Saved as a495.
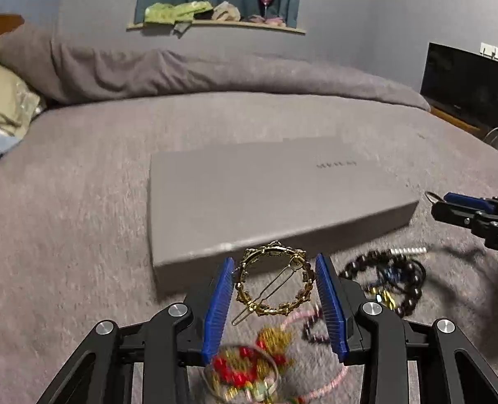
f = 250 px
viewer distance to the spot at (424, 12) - 125 cm
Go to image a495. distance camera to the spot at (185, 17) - 159 cm
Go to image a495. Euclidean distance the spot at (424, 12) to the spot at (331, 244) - 231 cm
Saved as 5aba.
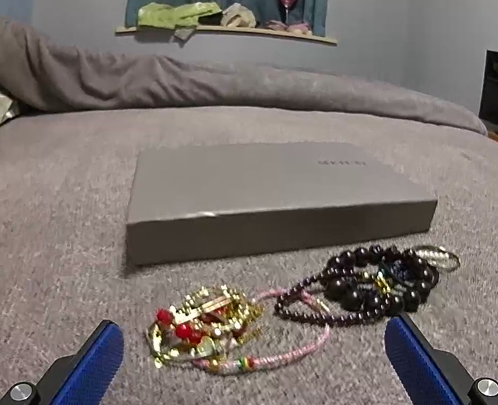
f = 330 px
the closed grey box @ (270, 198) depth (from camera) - 26 cm
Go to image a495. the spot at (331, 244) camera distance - 22 cm
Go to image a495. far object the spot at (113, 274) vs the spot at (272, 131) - the spot at (272, 131)
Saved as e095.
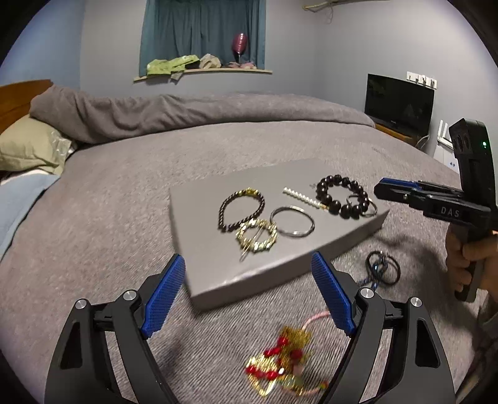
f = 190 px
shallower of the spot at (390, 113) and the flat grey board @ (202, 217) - the flat grey board @ (202, 217)
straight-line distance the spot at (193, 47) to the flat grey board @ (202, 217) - 274 cm
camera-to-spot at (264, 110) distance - 75 cm
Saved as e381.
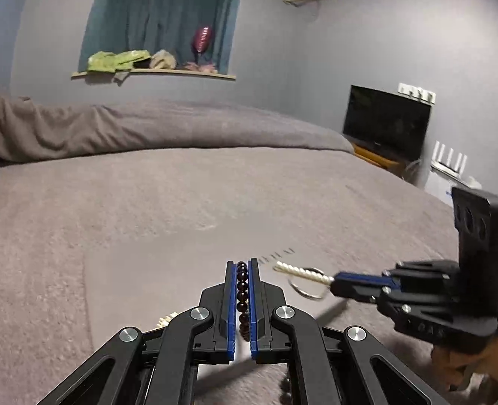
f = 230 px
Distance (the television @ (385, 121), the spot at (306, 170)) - 121 cm
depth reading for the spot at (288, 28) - 209 cm
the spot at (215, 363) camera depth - 6 cm
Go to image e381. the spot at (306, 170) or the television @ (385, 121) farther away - the television @ (385, 121)
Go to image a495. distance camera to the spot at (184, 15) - 158 cm
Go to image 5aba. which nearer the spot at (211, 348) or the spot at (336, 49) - the spot at (211, 348)
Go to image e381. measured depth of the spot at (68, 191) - 39 cm
